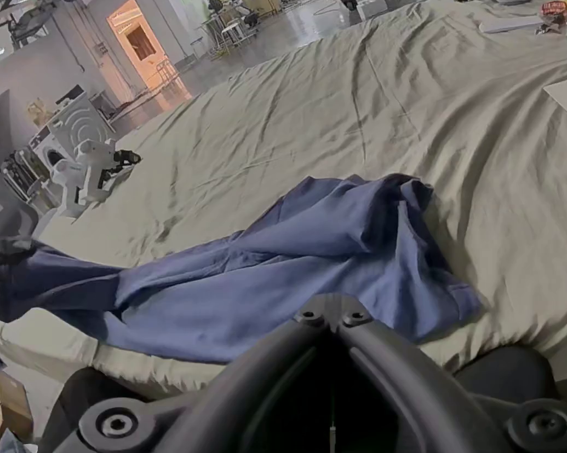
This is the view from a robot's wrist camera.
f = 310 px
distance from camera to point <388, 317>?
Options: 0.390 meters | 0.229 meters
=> 0.229 meters
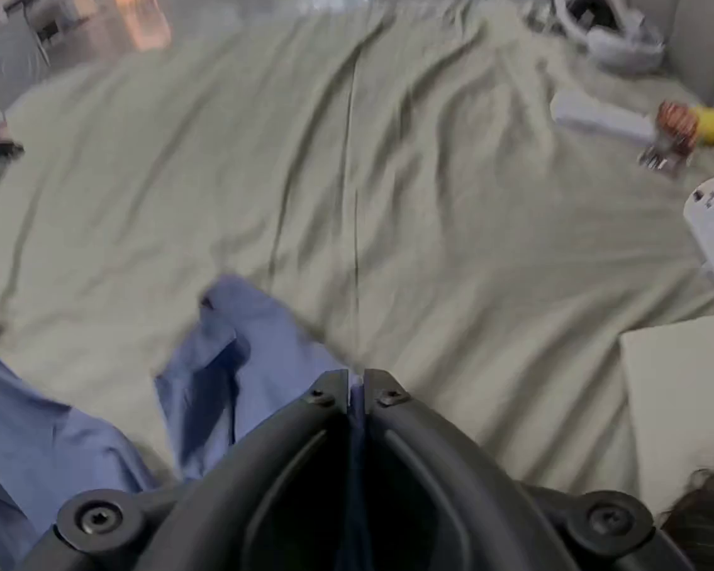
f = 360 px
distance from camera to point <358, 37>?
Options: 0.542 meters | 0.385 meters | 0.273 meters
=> 0.542 meters
